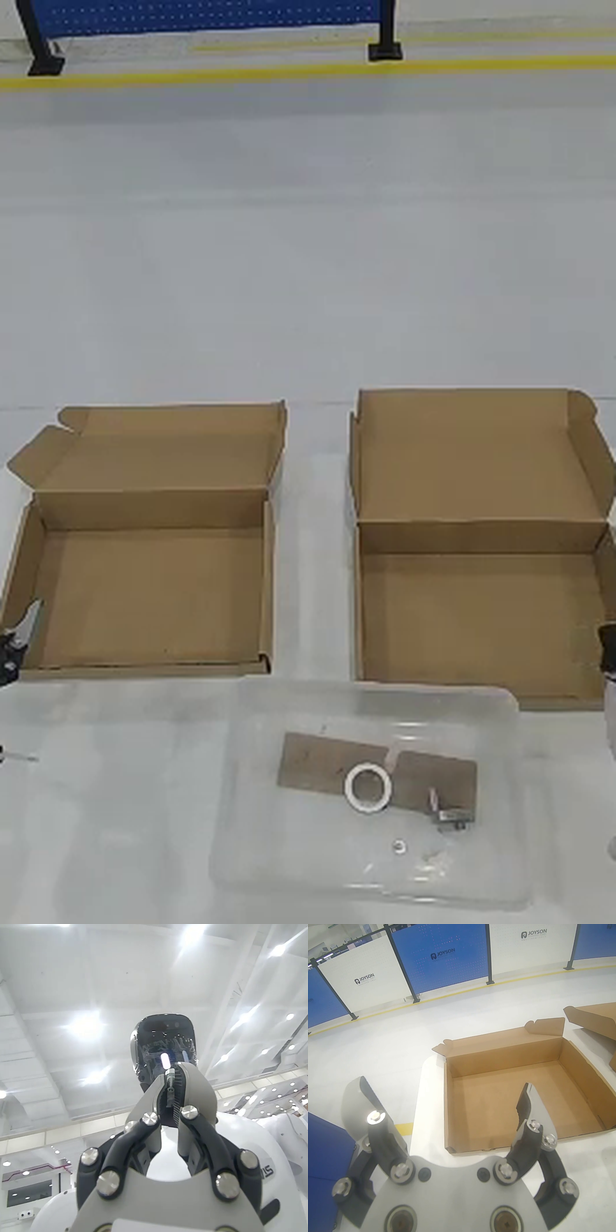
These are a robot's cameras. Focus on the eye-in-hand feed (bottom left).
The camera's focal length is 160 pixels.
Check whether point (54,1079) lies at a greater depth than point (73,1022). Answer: yes
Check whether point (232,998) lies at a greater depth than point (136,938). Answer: yes
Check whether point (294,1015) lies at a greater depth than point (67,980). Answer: yes
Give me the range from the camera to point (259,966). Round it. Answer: approximately 3.2 m
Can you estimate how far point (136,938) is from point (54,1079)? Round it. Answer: approximately 3.7 m
